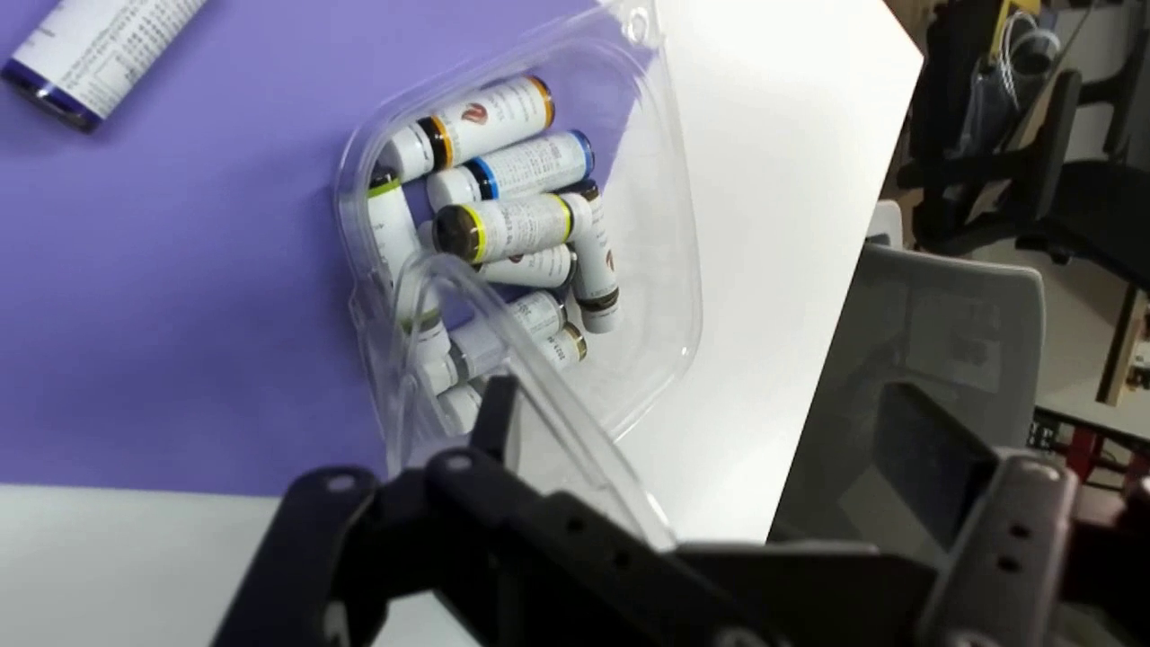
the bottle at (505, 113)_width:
2 centimeters
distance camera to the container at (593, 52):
32 centimeters
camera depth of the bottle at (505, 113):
28 centimeters
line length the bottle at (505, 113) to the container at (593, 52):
8 centimeters
